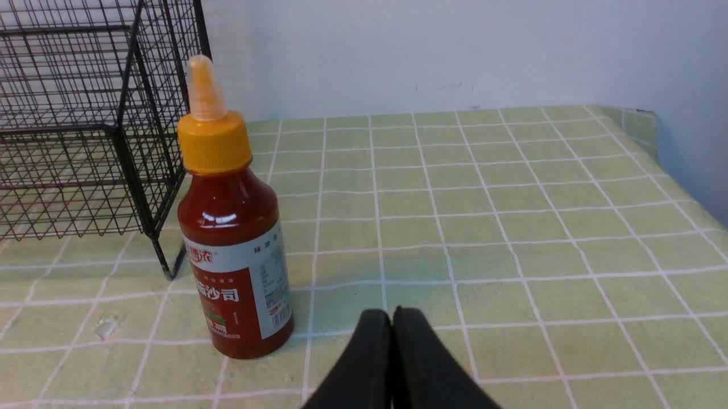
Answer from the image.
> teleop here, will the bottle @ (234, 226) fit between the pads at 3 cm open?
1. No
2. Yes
1
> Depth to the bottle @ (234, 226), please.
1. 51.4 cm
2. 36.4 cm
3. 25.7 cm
3
